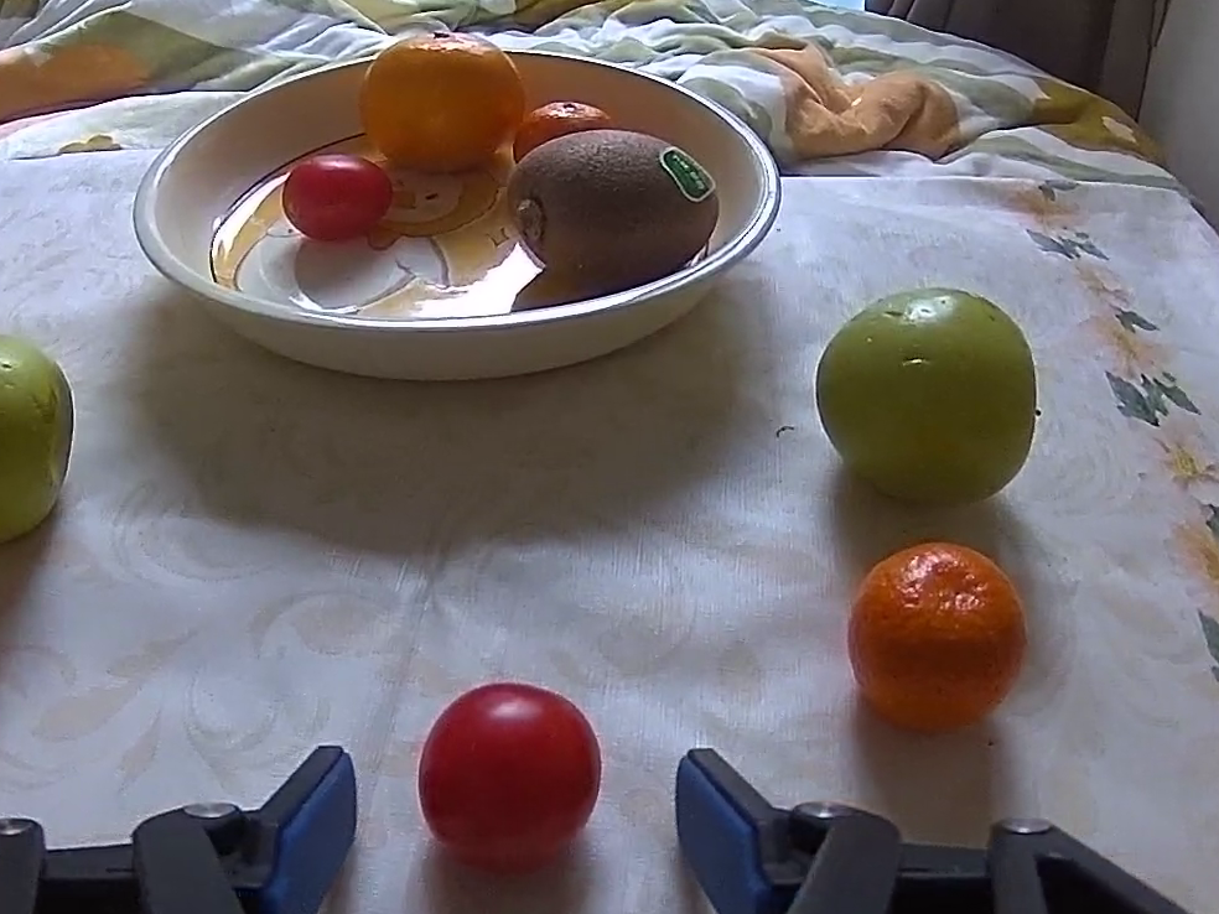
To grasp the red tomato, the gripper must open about 3 cm.
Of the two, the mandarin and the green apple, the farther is the green apple.
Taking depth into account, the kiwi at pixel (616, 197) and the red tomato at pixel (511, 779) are 16 cm apart.
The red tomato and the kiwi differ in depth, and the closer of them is the red tomato.
